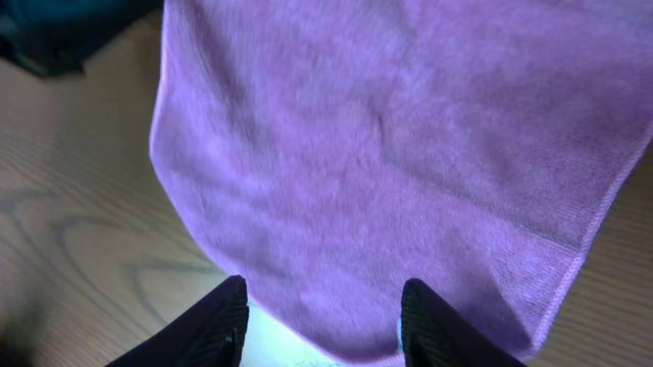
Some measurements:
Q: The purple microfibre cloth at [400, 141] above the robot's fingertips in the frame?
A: yes
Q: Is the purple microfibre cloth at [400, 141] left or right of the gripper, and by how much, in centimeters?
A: right: 5.2 centimeters
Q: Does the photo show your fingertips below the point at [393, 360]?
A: no
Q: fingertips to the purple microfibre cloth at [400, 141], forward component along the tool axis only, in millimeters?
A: about 148 millimeters
